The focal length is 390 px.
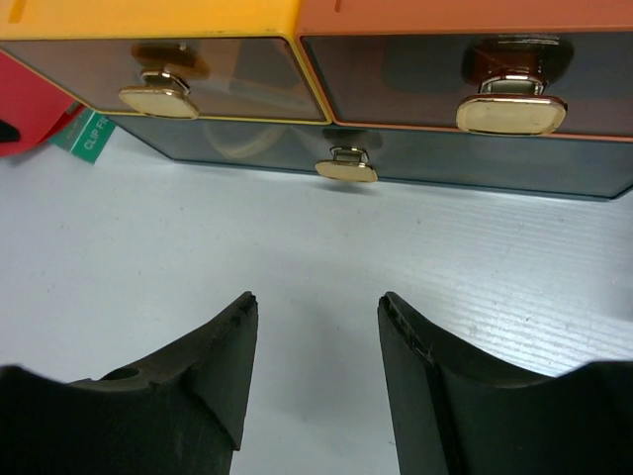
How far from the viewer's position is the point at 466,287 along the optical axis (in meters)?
0.254

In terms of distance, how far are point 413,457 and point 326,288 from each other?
187 mm

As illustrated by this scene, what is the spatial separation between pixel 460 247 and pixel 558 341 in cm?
8.1

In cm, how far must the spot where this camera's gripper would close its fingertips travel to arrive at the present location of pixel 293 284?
13.8

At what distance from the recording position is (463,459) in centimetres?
6.5

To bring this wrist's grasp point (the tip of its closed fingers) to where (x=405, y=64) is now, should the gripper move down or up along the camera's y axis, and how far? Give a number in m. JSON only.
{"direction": "up", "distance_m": 0.091}

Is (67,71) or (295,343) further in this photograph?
(295,343)

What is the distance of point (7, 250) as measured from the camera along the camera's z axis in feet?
1.189

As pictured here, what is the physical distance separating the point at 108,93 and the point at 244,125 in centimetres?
8.0

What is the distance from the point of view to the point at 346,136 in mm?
221

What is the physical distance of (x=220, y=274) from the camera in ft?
0.990

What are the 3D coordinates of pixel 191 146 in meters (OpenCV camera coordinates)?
(-0.097, -0.069, 0.288)

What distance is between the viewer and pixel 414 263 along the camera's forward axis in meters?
0.266

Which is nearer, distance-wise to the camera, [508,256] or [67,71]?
[67,71]

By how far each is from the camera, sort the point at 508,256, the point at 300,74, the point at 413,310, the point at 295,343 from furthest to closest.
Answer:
the point at 295,343, the point at 508,256, the point at 300,74, the point at 413,310

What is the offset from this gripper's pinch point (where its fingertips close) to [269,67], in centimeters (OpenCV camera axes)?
(-2.0, -9.8, 1.9)

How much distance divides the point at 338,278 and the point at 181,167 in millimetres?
169

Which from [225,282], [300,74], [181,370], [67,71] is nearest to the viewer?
[181,370]

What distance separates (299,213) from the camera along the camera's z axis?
0.296m

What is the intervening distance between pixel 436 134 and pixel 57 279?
336mm

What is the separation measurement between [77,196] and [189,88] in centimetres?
22.6

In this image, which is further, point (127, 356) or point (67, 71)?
point (127, 356)

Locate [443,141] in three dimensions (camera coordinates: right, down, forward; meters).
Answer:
(0.065, -0.053, 0.206)

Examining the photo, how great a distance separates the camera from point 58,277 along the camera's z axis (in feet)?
1.117

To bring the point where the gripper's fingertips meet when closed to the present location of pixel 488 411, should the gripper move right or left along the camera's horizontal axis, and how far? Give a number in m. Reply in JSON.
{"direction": "right", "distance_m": 0.024}

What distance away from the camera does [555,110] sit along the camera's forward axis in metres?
0.143

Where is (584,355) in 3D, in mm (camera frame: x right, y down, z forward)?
(157, 69, 229)
